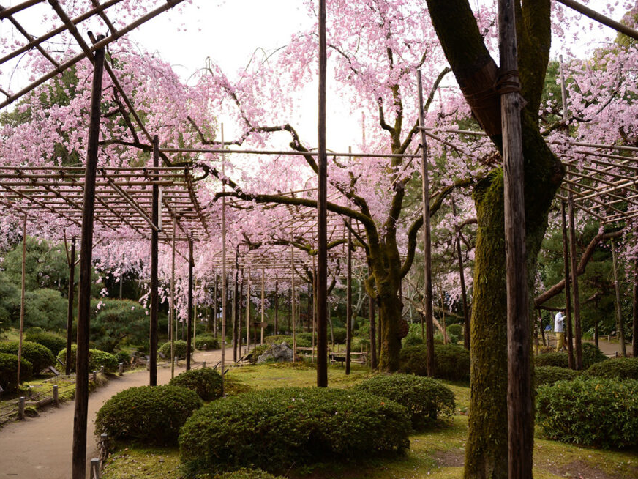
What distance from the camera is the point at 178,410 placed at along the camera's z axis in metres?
7.82

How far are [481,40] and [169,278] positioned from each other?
2354 centimetres

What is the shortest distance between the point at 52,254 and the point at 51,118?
301 inches

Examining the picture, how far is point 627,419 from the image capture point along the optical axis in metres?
7.27

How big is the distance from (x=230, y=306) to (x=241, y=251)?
71.8ft

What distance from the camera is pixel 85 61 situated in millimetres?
12109

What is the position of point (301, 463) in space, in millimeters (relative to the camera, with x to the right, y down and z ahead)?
(-220, 2751, 6281)

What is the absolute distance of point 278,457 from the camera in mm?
6084

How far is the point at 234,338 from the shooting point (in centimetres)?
2109

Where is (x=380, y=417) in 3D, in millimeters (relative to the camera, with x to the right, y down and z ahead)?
(803, 2341, 6709)

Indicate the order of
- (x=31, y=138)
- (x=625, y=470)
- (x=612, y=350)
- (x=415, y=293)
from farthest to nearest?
(x=415, y=293) > (x=612, y=350) > (x=31, y=138) > (x=625, y=470)

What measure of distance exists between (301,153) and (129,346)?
17.5m

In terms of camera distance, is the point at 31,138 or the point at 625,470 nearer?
the point at 625,470

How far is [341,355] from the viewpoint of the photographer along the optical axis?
21292 millimetres

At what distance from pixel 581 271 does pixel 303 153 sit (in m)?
9.78

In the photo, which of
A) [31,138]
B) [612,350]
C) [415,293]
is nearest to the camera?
[31,138]

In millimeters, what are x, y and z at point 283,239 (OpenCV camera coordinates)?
(-1163, -10, 16799)

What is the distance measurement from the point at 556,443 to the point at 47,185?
911cm

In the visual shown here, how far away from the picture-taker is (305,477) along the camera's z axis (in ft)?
19.9

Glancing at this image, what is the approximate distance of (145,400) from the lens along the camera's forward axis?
7.85m

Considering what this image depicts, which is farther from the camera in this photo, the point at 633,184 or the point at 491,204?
the point at 633,184

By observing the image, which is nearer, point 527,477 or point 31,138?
point 527,477

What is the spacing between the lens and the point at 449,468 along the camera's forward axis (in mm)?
6157
